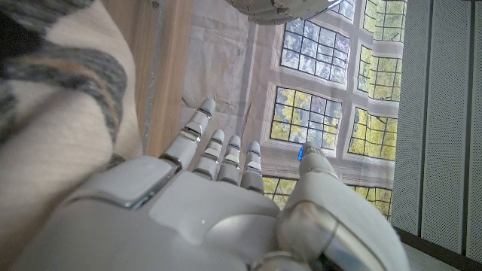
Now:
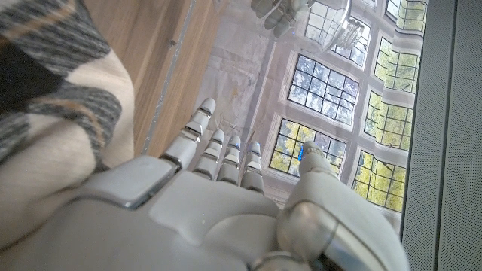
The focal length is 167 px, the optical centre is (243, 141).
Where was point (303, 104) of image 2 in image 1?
[297, 68]
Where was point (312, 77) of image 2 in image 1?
[303, 38]
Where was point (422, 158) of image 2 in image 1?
[407, 108]
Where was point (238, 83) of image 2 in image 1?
[226, 54]
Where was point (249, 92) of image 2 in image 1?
[240, 62]
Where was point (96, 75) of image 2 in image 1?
[83, 34]
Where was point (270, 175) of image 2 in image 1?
[272, 146]
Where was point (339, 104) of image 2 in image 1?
[331, 63]
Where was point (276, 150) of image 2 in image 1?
[274, 120]
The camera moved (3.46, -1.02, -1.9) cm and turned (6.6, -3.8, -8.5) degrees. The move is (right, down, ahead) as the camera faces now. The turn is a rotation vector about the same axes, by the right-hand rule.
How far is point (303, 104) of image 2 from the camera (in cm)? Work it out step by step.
In image 1: (297, 68)
Lens distortion: small, but non-square pixels can throw off triangulation
Depth ≈ 59.8 cm
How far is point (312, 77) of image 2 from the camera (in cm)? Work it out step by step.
In image 1: (303, 38)
Lens distortion: small, but non-square pixels can throw off triangulation
Depth ≈ 61.1 cm
